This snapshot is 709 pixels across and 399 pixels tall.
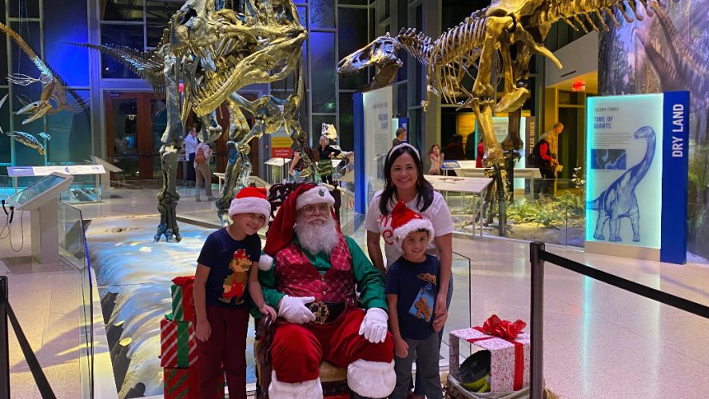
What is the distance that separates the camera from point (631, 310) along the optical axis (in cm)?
553

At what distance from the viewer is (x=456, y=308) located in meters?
4.18

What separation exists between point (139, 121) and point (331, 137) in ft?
28.2

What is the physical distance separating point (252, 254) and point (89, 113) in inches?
610

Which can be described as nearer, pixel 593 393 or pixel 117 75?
pixel 593 393

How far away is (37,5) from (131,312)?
14928 millimetres

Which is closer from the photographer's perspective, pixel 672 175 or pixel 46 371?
pixel 46 371

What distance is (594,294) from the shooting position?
6053mm

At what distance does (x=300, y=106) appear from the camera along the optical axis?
759 centimetres

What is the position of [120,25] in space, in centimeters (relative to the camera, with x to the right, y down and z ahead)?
(-625, -463, 1705)

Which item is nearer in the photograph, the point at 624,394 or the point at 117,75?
the point at 624,394

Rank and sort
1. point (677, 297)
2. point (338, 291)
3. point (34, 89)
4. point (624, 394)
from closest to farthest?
point (677, 297)
point (338, 291)
point (624, 394)
point (34, 89)

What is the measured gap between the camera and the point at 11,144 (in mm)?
16923

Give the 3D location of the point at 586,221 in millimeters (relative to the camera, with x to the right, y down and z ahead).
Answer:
(2930, 282, 8237)

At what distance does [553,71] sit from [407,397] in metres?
14.1

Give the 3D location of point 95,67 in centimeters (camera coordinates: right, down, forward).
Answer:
(-682, -347, 1682)

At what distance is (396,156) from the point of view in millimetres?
3350

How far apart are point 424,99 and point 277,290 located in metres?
13.6

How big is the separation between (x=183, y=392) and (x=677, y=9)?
769 cm

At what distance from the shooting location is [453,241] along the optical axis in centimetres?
885

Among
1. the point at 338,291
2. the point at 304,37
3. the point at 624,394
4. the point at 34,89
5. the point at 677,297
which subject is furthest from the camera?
the point at 34,89

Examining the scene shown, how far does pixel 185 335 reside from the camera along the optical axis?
3189 millimetres

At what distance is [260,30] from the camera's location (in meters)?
6.39
